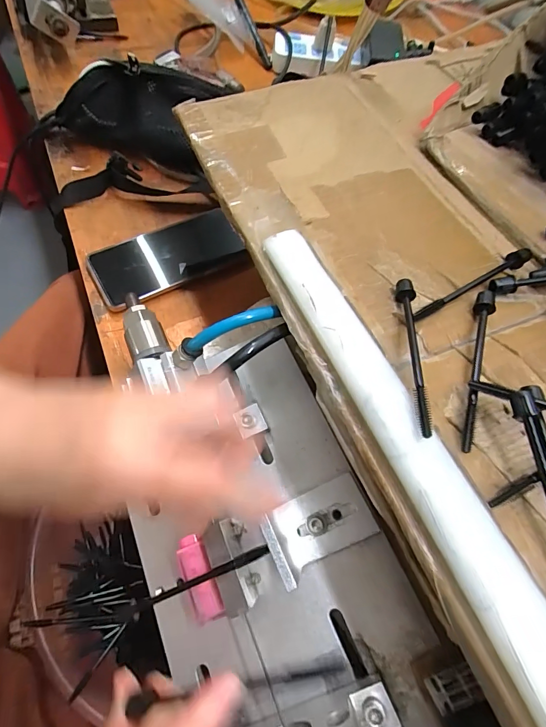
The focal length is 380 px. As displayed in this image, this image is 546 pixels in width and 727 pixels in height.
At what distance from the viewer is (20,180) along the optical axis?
47.91 inches

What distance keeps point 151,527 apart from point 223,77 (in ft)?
1.889

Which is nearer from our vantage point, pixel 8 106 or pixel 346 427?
pixel 346 427

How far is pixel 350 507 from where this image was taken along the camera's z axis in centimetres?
25.7

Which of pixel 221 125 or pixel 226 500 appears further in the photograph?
pixel 221 125

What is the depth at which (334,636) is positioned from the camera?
0.800 feet

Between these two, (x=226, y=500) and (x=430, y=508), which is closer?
(x=430, y=508)

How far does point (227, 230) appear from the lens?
0.438m

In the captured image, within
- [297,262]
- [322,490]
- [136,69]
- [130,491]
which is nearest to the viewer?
[130,491]

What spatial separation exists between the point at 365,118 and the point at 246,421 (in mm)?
282

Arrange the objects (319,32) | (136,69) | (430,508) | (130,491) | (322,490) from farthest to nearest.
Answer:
(319,32) > (136,69) > (322,490) > (430,508) > (130,491)

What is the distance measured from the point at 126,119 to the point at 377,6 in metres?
0.289

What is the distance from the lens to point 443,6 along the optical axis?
79.4cm

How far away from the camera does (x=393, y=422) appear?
0.190 meters

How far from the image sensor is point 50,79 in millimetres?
510

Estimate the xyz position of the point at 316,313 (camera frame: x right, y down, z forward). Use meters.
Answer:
(0.022, -0.028, 0.216)

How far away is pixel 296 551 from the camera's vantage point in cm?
25.2

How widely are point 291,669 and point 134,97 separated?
547 millimetres

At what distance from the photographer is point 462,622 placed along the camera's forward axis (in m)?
0.171

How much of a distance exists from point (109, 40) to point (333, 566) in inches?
31.04

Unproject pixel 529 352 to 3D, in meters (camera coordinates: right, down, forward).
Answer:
(0.141, -0.007, 0.236)

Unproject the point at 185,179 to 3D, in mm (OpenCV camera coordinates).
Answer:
(-109, -226, 449)

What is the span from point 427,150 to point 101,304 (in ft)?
1.030
